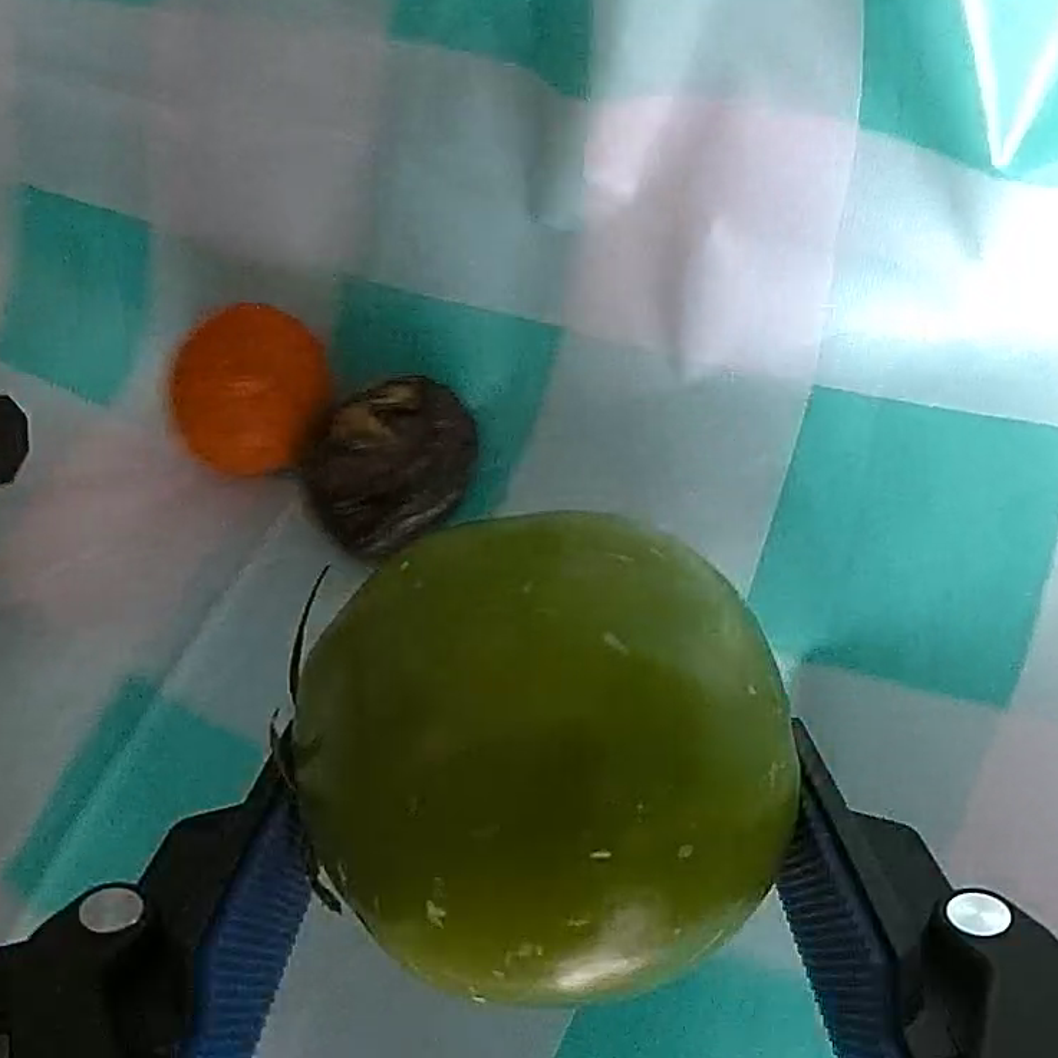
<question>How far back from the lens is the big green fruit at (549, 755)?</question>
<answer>3.2 inches</answer>
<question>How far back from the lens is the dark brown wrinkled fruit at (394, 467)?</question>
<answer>7.2 inches</answer>
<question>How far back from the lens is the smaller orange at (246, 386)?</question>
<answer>7.3 inches</answer>
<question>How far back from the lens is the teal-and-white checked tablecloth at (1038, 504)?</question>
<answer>5.8 inches</answer>
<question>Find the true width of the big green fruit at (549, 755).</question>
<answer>2.2 inches</answer>
